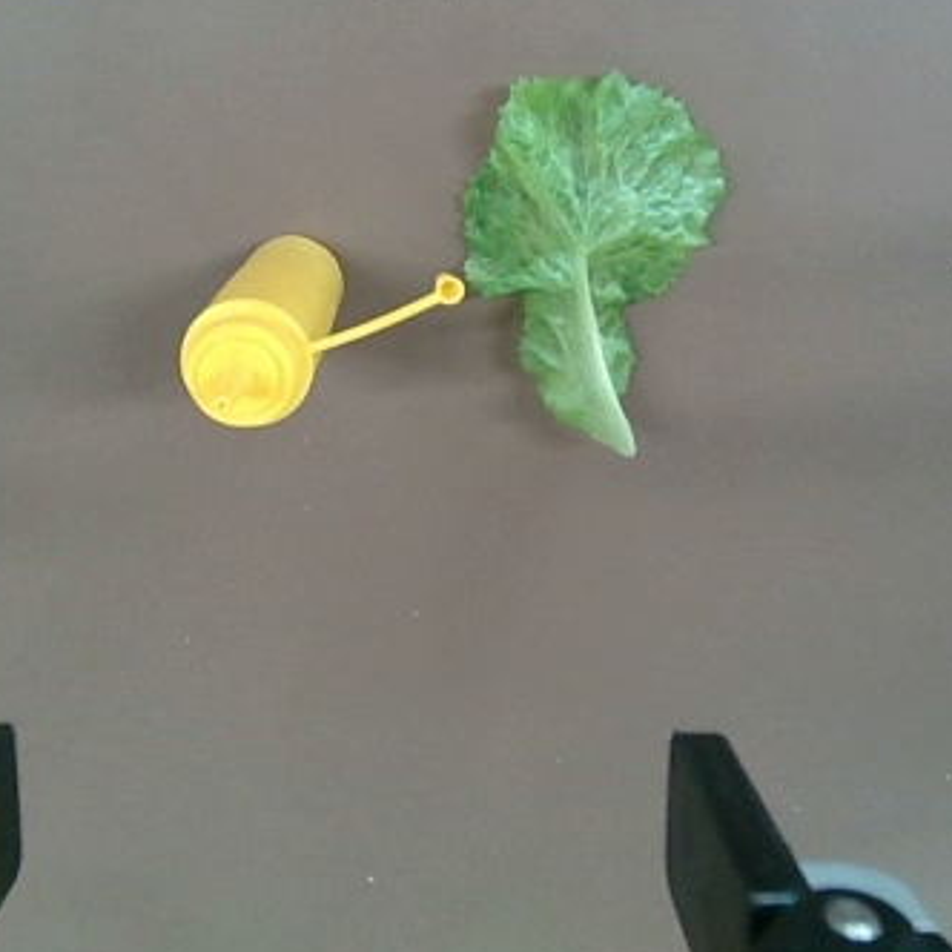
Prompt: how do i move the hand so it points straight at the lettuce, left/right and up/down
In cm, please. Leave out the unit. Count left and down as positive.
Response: [-9.0, -9.2]

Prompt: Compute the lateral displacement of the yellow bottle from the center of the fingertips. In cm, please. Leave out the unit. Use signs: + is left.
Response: +4.5

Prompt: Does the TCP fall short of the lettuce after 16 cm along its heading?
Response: Yes.

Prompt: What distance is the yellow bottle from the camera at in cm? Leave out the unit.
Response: 37.9

